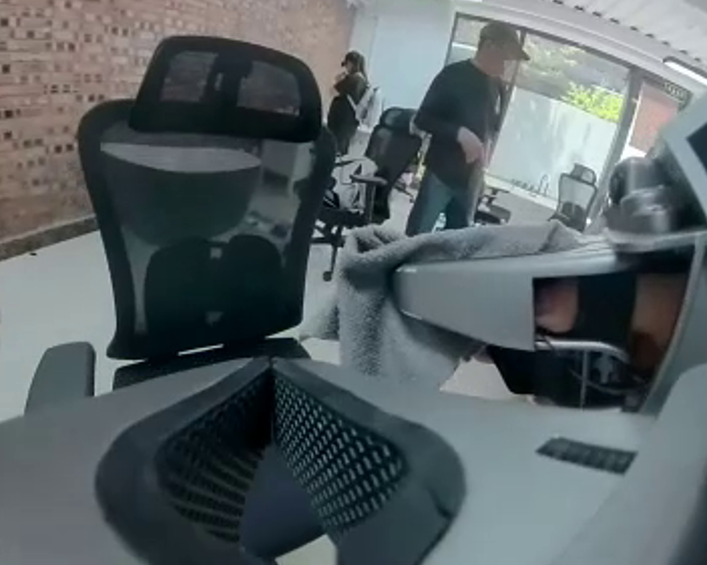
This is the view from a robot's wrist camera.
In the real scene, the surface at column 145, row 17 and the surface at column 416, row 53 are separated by 3.334 meters, point to point.
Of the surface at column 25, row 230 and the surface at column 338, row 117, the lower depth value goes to the surface at column 25, row 230.
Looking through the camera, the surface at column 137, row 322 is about 0.517 meters away.
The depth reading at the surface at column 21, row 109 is 0.754 meters.
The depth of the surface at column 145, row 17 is 1.052 meters.
